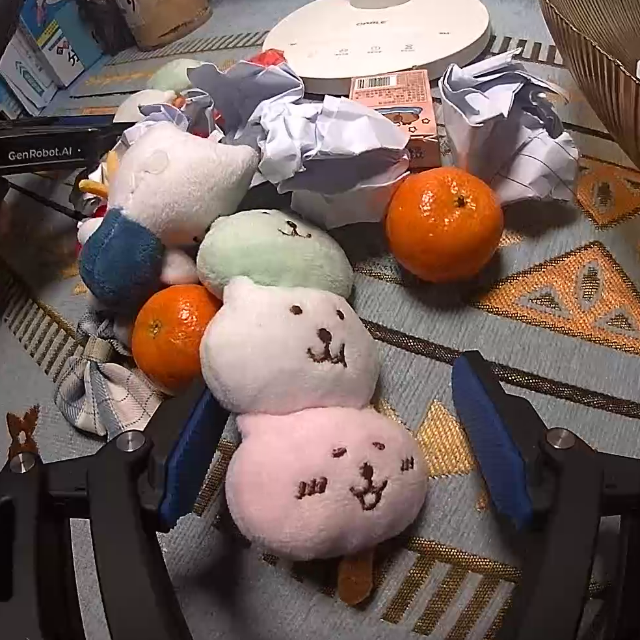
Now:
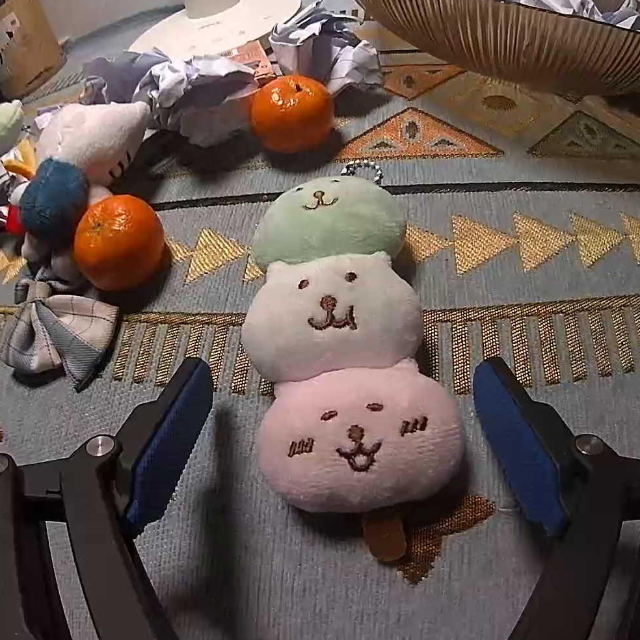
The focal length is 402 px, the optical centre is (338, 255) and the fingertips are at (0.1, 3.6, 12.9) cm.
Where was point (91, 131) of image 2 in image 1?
[171, 186]
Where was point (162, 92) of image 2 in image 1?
[267, 160]
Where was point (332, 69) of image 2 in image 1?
[513, 160]
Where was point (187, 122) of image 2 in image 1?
[297, 198]
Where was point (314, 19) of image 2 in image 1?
[504, 80]
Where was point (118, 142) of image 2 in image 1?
[205, 207]
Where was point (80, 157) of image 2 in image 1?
[154, 218]
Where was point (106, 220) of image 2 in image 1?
[165, 323]
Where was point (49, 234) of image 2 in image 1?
[108, 304]
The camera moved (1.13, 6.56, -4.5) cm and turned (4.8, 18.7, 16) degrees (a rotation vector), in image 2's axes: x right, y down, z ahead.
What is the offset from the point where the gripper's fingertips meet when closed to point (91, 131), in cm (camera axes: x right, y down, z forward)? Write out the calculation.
Match in image 1: (171, 186)
Lens distortion: too large to triangulate
Depth by eye: about 15.0 cm
Right of the camera: about -11.2 cm
Down from the camera: about -5.6 cm
Offset = (right, down, depth) - fingertips = (-11.2, -5.6, 15.0) - (0.1, 3.6, 12.9) = (-11.3, -9.2, 2.1) cm
Between the fingers? no
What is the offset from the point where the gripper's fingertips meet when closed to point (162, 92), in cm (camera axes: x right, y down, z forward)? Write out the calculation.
Match in image 1: (267, 160)
Lens distortion: too large to triangulate
Depth by eye: about 15.5 cm
Right of the camera: about -7.8 cm
Down from the camera: about -7.2 cm
Offset = (right, down, depth) - fingertips = (-7.8, -7.2, 15.5) - (0.1, 3.6, 12.9) = (-7.9, -10.8, 2.6) cm
Between the fingers? no
